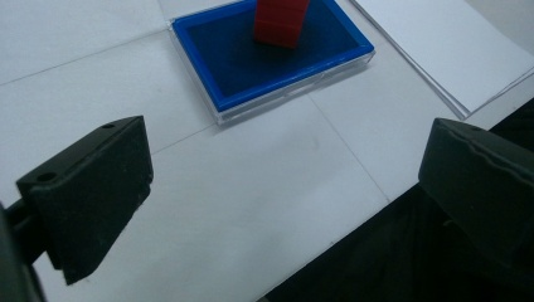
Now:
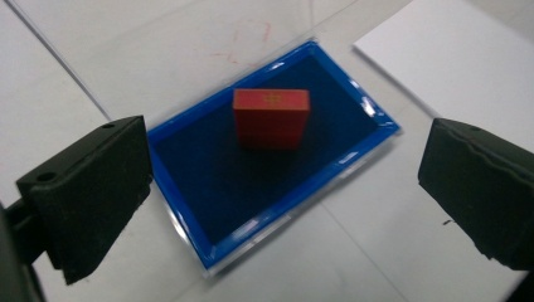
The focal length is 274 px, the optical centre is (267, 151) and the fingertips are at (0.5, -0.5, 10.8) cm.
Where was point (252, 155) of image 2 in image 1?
[261, 47]
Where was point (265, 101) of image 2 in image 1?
out of view
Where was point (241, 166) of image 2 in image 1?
[252, 53]
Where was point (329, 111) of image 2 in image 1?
[323, 29]
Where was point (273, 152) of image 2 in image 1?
[278, 48]
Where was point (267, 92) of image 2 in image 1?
out of view
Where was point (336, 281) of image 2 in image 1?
[312, 144]
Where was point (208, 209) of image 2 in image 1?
[224, 74]
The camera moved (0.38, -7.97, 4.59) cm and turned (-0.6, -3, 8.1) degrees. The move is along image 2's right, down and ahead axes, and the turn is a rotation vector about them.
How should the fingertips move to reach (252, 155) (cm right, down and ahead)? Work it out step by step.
Match in image 1: (261, 47)
Lens distortion: small
Without the rotation = (261, 47) rotated by (0.6, 3, -8.1) degrees = (260, 45)
Shift in y = 45 - 155 = -110 px
Pixels from centre = 45 - 151 = -106 px
Depth = (focal length * move down - pixels from centre * move ahead) / shift = (274 * (-7.97) - (-106) * 4.59) / (-110) = (-2183.78 - (-486.54)) / (-110) = -1697.24 / (-110) = 15.4 cm
Right of the camera = (x - centre x) * depth / focal length = (252 - 267) * 15.4 / 274 = -0.8 cm
Down from the camera = (y - centre y) * depth / focal length = (155 - 151) * 15.4 / 274 = 0.2 cm
From the fingertips = (right, down, depth) - fingertips = (-0.8, 0.2, 15.4) - (0.5, -0.5, 10.8) = (-1.3, 0.7, 4.6) cm
Would closing now pinch that exact spot? no
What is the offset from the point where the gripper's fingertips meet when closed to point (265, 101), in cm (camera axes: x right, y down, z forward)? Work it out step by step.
Match in image 1: out of view, so can't triangulate
Depth by eye: about 12.5 cm
Right of the camera = (x - centre x) * depth / focal length = (265 - 267) * 12.5 / 274 = -0.1 cm
Down from the camera = (y - centre y) * depth / focal length = (101 - 151) * 12.5 / 274 = -2.3 cm
From the fingertips = (right, down, depth) - fingertips = (-0.1, -2.3, 12.5) - (0.5, -0.5, 10.8) = (-0.6, -1.8, 1.7) cm
Would closing now pinch that exact spot? no
